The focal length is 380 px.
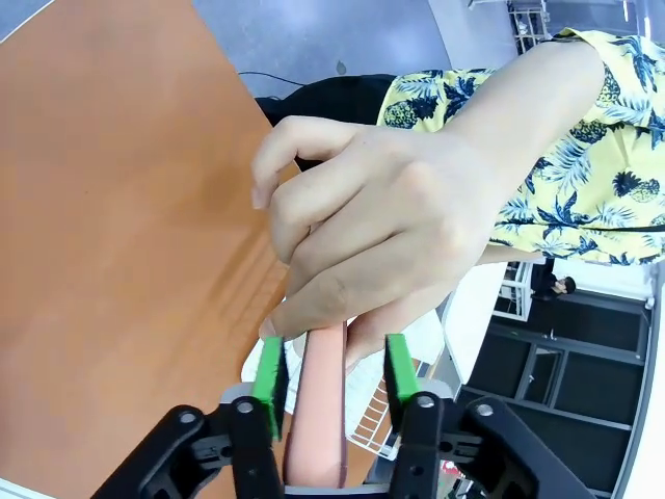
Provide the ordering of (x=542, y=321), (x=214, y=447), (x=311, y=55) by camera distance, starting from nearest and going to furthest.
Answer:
1. (x=214, y=447)
2. (x=311, y=55)
3. (x=542, y=321)

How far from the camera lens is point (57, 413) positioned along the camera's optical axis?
0.314 meters

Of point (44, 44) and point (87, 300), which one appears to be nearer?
point (44, 44)

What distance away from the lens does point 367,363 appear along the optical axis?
33.08 inches

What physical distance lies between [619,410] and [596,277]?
77.97 inches

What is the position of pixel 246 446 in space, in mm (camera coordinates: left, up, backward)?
(23, -52, -92)

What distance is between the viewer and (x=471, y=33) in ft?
11.173

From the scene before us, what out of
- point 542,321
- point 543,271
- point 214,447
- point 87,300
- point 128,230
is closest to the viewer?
point 214,447

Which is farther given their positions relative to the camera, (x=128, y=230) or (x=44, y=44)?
(x=128, y=230)

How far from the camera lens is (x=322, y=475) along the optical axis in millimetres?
99

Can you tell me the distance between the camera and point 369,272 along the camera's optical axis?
6.52 inches

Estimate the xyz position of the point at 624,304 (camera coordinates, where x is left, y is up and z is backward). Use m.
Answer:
(-4.187, -0.697, -4.196)

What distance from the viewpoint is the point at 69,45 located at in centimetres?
27.4

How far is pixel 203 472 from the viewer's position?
100 millimetres

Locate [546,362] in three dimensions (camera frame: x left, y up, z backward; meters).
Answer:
(-2.955, -1.475, -4.478)

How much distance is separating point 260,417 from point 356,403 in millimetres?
786

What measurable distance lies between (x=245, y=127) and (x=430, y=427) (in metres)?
0.470

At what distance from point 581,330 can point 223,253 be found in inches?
216.16

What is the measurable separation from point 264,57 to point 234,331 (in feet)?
4.616

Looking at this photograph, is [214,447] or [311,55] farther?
[311,55]

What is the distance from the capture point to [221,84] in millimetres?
441

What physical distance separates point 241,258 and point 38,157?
30.1 cm

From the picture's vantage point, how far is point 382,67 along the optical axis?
227.2cm
